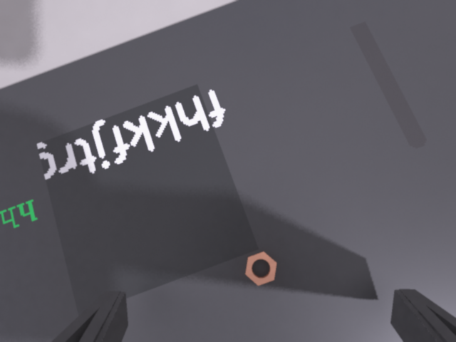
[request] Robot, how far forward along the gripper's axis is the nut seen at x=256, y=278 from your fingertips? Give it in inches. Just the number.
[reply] 0.5
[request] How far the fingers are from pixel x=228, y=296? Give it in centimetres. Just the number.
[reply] 1.9
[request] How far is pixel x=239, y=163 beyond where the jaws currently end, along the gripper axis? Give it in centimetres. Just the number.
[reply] 3.5
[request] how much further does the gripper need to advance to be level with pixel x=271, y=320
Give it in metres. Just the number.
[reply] 0.011
